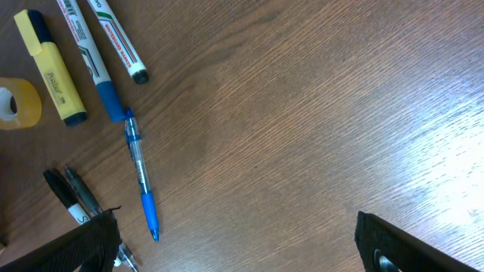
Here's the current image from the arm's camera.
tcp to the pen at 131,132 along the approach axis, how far 5.9 inches
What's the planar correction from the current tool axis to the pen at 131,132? left 4.3 inches; down 1.1 inches
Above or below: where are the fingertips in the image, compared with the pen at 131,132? below
